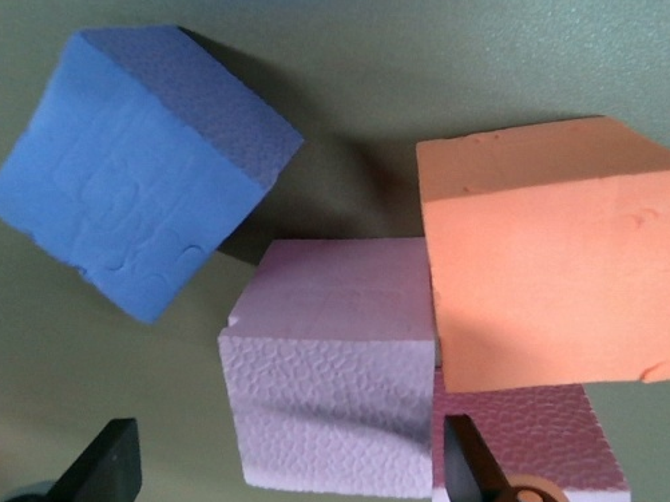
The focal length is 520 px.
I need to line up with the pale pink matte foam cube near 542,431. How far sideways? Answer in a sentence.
Taken left-right from the claw, the pale pink matte foam cube near 542,431 is located 85 millimeters right.

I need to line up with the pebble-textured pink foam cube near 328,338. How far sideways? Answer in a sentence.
Taken left-right from the claw, the pebble-textured pink foam cube near 328,338 is located 11 millimeters right.

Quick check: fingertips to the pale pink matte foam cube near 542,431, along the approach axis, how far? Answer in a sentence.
Moving straight along its axis, the tool tip reaches the level of the pale pink matte foam cube near 542,431 after 12 millimeters.

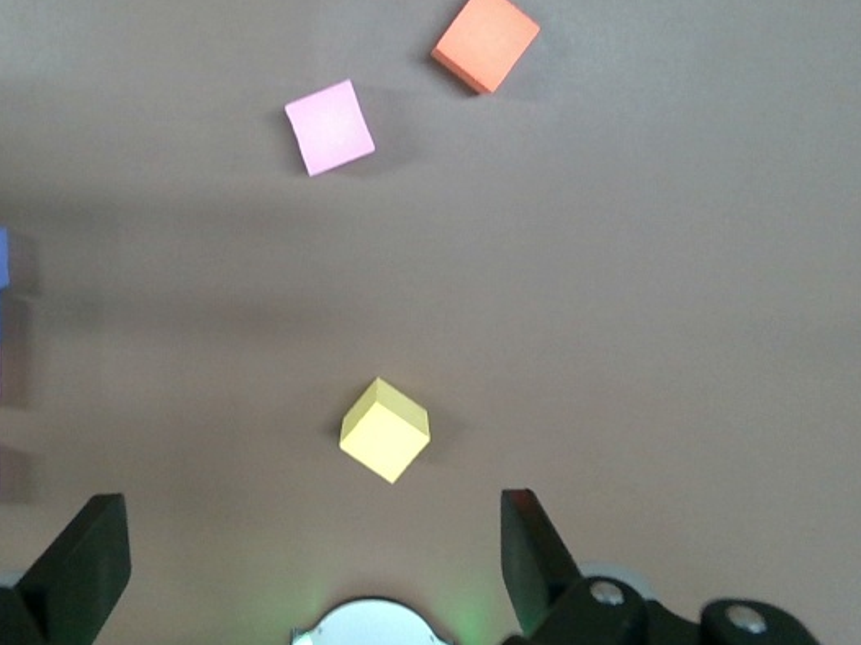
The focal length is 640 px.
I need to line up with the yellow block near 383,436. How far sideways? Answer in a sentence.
Taken left-right from the claw, the yellow block near 383,436 is located 39 millimeters right.

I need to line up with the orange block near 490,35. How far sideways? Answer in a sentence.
Taken left-right from the claw, the orange block near 490,35 is located 119 millimeters right.

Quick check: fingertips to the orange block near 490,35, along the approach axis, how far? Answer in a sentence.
Moving straight along its axis, the tool tip reaches the level of the orange block near 490,35 after 362 millimeters.

